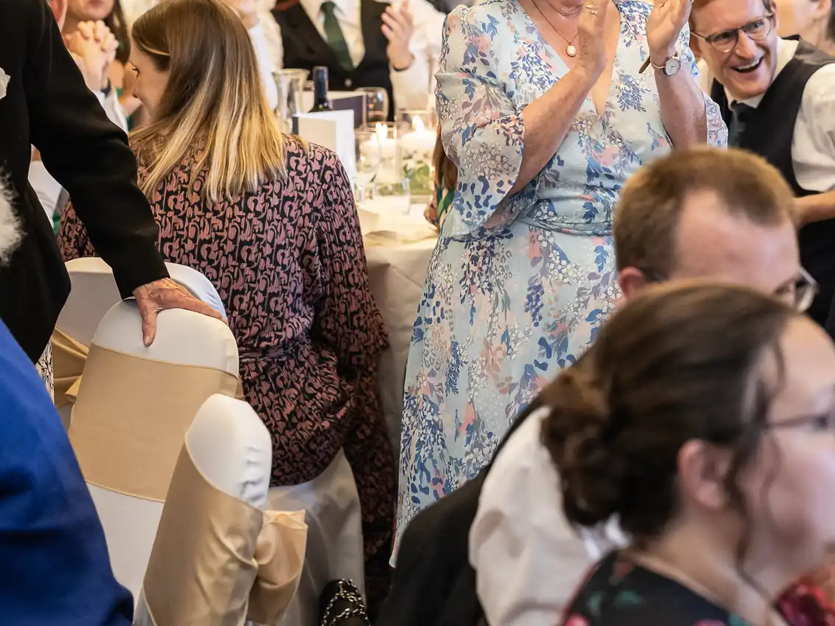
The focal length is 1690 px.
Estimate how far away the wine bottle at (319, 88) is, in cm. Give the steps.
Edge pixels: (320, 65), (320, 111)
Real span: about 11.9 cm
Apparent span = 111 - 65 = 46 px
Depth = focal length * real span / apparent span = 1690 * 11.9 / 46 = 437.2 cm
